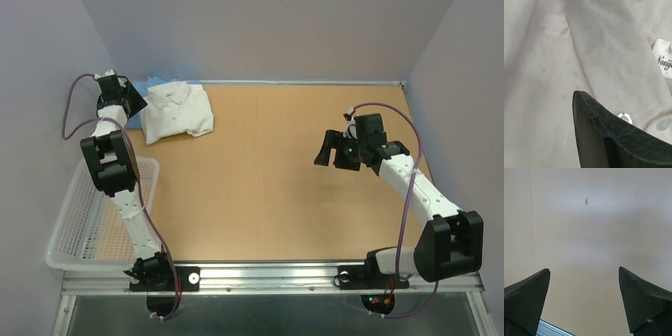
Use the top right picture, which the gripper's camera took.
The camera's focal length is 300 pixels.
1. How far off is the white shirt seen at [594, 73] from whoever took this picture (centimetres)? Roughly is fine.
19 cm
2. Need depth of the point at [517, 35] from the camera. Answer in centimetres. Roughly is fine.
18 cm
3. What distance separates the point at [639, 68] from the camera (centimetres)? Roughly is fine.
20 cm
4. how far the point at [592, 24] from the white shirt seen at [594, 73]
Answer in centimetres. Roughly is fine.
3 cm
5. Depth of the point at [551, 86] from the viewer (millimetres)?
192 mm
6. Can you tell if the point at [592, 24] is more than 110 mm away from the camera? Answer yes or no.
yes
